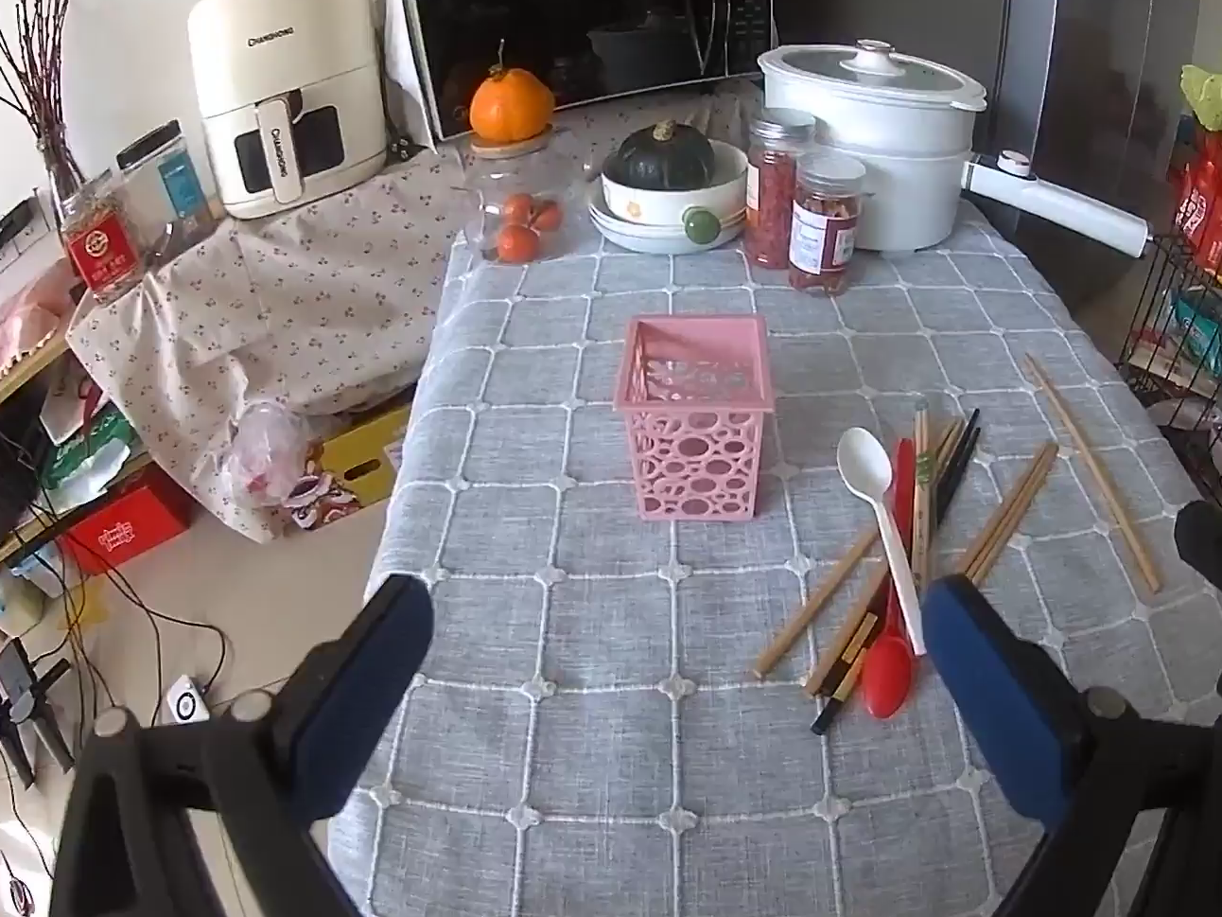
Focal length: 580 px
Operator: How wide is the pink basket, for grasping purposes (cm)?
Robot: roughly 6.7 cm
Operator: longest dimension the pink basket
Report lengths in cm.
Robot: around 11.8 cm
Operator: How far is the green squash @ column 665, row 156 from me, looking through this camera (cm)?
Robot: Its depth is about 51.1 cm.
